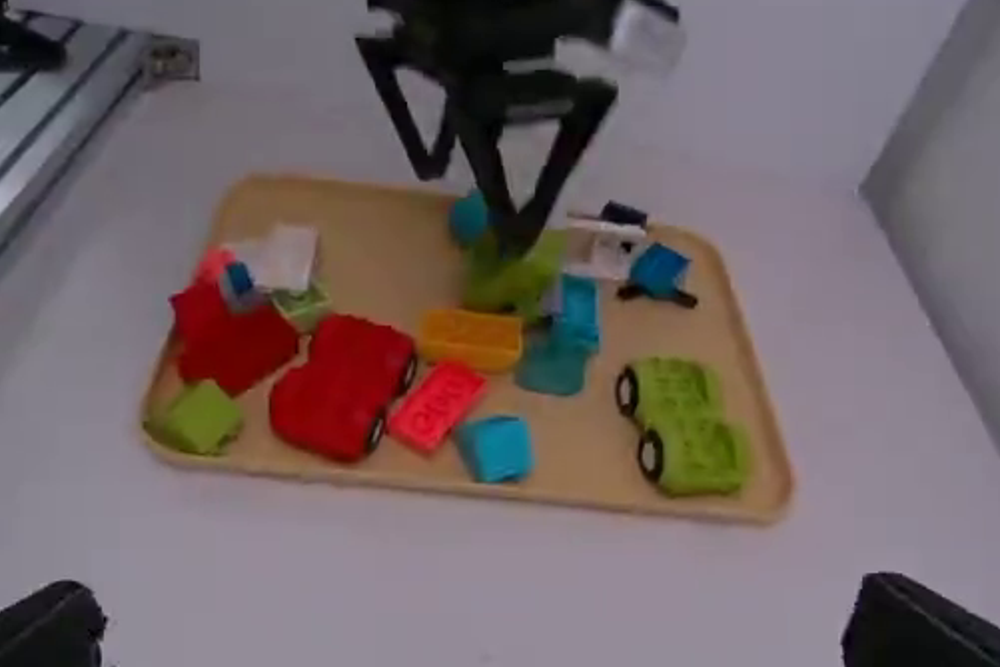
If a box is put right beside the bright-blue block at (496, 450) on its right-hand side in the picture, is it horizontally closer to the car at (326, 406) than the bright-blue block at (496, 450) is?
no
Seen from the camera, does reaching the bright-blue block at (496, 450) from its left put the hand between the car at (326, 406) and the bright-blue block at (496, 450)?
yes
